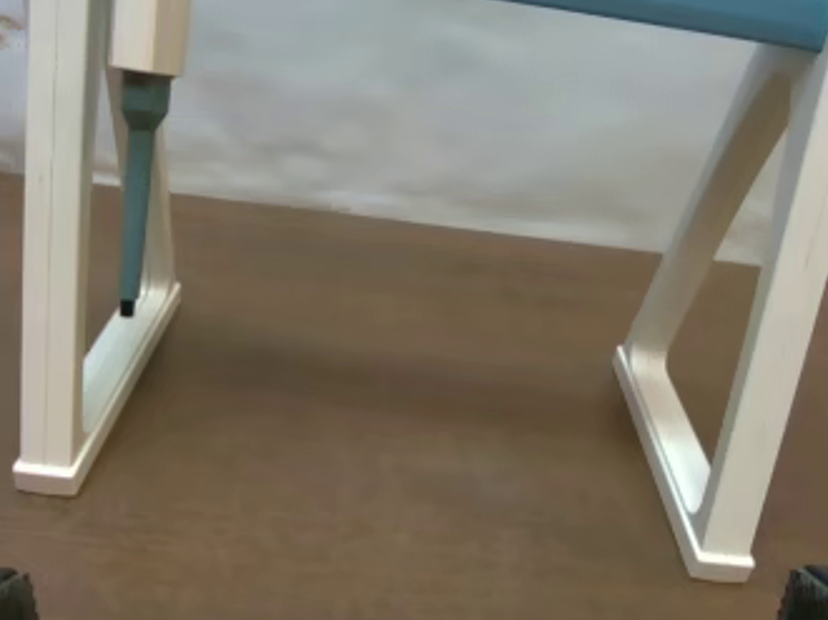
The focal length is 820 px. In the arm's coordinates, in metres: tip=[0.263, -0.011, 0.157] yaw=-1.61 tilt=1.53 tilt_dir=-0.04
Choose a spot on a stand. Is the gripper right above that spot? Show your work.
Stand: at (789, 247)
Where the gripper would land: below the image
Error right in the image ≈ 0.146 m
Error up in the image ≈ 0.215 m
Image right, in the arm's axes = (cos(yaw), sin(yaw)) = (cos(-1.61), sin(-1.61)) = (-0.039, -0.999)
Image up, in the arm's axes = (-sin(yaw), cos(yaw)) = (0.999, -0.039)
Move = error right · image right + error up · image up = 0.146 · (-0.039, -0.999) + 0.215 · (0.999, -0.039) = (0.209, -0.154) m
New position = tip + move = (0.263, -0.011) + (0.209, -0.154) = (0.472, -0.165) m
Length of the move = √(0.209² + (-0.154)²) = 0.260 m
Lined up (within 0.02 m)? 0.260 ≥ 0.02, so no
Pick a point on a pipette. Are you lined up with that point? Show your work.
Pipette: at (144, 96)
Where the gripper would land: below the image
Error right in the image ≈ -0.090 m
Error up in the image ≈ 0.194 m
Image right, in the arm's axes = (cos(yaw), sin(yaw)) = (cos(-1.61), sin(-1.61)) = (-0.039, -0.999)
Image up, in the arm's axes = (-sin(yaw), cos(yaw)) = (0.999, -0.039)
Move = error right · image right + error up · image up = -0.090 · (-0.039, -0.999) + 0.194 · (0.999, -0.039) = (0.197, 0.082) m
New position = tip + move = (0.263, -0.011) + (0.197, 0.082) = (0.460, 0.071) m
Length of the move = √(0.197² + 0.082²) = 0.213 m
Lined up (within 0.02 m)? 0.213 ≥ 0.02, so no
